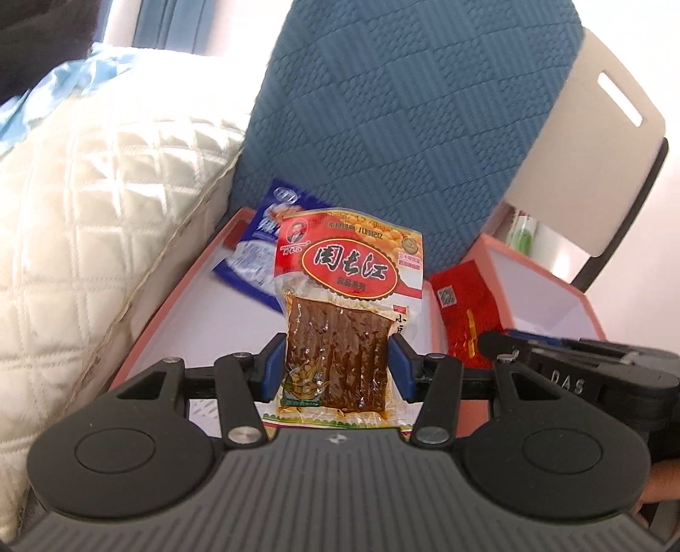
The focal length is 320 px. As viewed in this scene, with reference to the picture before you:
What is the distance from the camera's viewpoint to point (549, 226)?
49.1cm

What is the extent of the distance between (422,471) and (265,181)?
0.434 meters

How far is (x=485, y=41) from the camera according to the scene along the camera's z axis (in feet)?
0.936

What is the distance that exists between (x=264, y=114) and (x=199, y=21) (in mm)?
2089

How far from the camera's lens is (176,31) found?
5.436ft

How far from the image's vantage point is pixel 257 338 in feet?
1.114

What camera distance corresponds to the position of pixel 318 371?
135mm

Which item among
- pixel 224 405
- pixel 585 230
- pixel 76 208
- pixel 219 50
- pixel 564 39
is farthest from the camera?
pixel 219 50

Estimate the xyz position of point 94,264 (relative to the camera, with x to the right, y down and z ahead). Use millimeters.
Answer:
(-179, -2, 176)

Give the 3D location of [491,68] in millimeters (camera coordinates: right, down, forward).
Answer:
(175, -242, 307)

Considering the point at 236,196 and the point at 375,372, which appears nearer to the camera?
the point at 375,372

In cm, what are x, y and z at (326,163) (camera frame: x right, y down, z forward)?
(-2.8, -13.9, 41.8)

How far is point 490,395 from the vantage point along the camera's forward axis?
3.47 inches

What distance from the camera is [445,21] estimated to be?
0.907 feet

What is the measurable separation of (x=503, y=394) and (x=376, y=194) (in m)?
0.390

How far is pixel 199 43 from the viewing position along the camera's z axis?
5.517 feet

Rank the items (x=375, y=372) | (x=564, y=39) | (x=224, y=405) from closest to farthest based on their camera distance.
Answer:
1. (x=224, y=405)
2. (x=375, y=372)
3. (x=564, y=39)

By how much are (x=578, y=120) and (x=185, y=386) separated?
55.8cm

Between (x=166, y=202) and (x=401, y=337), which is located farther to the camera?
(x=166, y=202)

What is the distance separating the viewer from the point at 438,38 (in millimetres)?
292

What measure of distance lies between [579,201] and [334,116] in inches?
17.04

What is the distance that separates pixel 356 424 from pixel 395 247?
0.088 m

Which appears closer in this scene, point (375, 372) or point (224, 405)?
point (224, 405)
